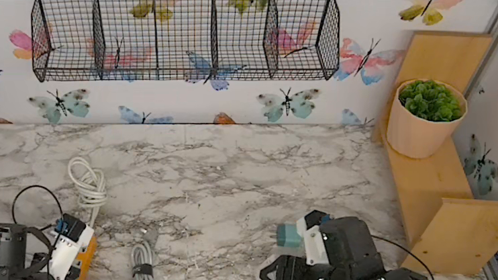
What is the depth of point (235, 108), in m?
1.25
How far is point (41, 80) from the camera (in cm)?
95.6
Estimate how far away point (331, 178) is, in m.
1.15
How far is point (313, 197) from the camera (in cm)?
111.5
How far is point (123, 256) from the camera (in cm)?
102.0
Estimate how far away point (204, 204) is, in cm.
110.3
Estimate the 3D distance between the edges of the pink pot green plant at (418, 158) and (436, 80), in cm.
16.2
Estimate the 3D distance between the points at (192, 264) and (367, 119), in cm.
59.6
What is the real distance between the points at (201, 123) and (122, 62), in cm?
25.7
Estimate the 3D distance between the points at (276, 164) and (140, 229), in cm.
36.4
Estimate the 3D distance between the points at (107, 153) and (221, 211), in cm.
31.0
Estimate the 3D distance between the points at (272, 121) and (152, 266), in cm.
51.8
